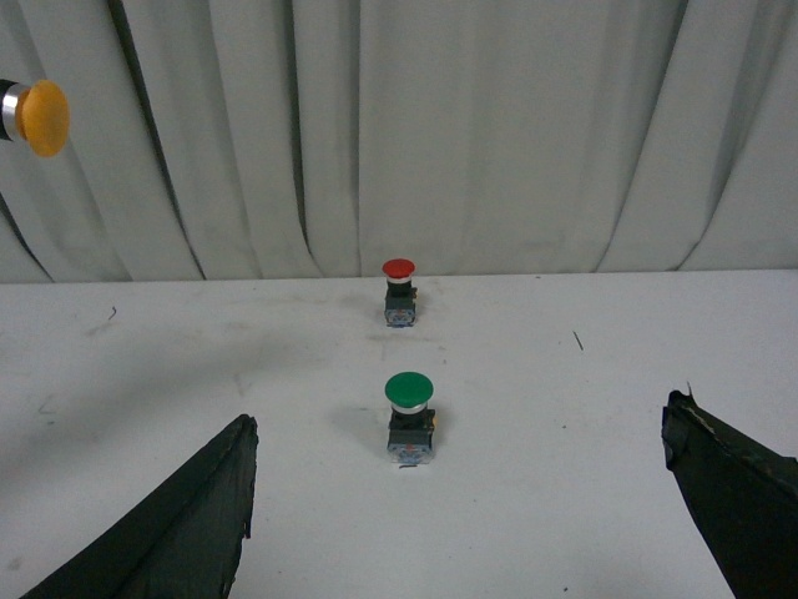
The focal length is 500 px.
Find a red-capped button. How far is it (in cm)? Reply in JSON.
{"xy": [397, 268], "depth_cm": 56.8}
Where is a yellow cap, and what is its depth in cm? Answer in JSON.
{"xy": [43, 109], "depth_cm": 25.7}
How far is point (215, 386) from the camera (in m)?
0.514
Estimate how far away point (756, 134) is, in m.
0.555
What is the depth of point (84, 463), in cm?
43.0
